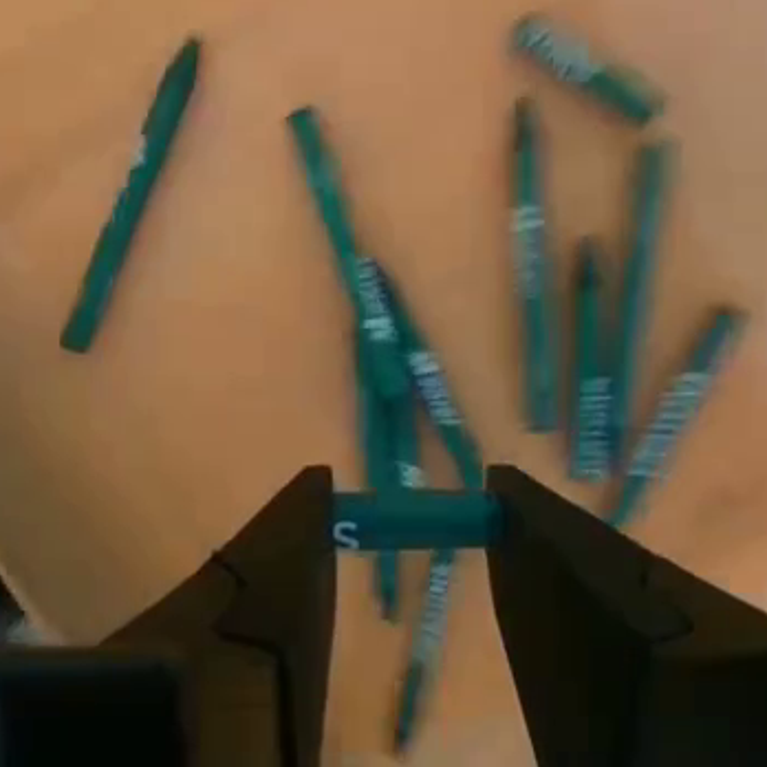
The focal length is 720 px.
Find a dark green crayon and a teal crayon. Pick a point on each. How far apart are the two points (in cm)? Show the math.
Dark green crayon: at (177, 82), depth ~ 18.2 cm
Teal crayon: at (530, 228), depth ~ 18.5 cm
Gap across the image ~ 9.8 cm
Depth gap = 18.5 - 18.2 = 0.3 cm
Total distance = sqrt(gap across the image**2 + depth gap**2) = sqrt(9.8**2 + 0.3**2) = 9.8 cm
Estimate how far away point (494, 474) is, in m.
0.103
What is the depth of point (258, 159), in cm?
18.8
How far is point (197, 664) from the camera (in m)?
0.039
